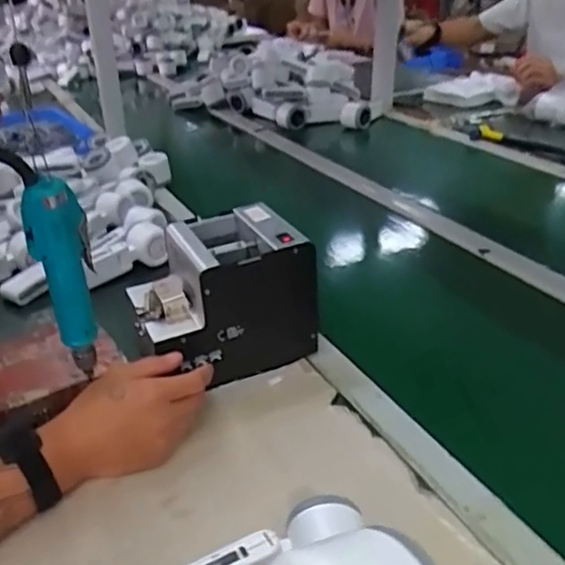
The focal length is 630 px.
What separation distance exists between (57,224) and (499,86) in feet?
4.258

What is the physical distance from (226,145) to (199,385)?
3.825 ft

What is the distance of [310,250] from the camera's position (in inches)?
25.21

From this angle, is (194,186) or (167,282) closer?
(167,282)

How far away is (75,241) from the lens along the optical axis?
1.715 ft

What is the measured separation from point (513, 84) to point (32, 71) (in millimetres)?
1457

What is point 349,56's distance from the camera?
205.6 centimetres

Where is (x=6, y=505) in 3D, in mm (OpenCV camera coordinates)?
(-223, 180, 484)

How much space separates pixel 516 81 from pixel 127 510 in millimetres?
1394

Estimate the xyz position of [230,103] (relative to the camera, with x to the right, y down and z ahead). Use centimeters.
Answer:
(-13.8, -45.7, 162.9)

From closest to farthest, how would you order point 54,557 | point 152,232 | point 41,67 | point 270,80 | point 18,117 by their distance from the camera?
point 54,557
point 152,232
point 18,117
point 270,80
point 41,67

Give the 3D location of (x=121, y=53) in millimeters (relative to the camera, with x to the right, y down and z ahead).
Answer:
(-515, -724, 1985)

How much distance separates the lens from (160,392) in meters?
0.553

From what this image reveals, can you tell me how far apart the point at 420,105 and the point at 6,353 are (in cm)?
119.0

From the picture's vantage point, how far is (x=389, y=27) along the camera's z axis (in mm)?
1455

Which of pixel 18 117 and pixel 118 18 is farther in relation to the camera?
pixel 118 18

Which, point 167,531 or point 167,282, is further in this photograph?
point 167,282

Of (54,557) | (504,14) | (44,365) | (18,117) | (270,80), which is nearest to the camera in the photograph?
(54,557)

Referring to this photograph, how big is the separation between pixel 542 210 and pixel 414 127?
0.430 m

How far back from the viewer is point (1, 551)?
0.485m

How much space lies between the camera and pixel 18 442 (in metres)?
0.515

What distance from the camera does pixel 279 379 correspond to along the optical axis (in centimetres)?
68.0

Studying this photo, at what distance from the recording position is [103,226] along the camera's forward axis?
3.128 ft
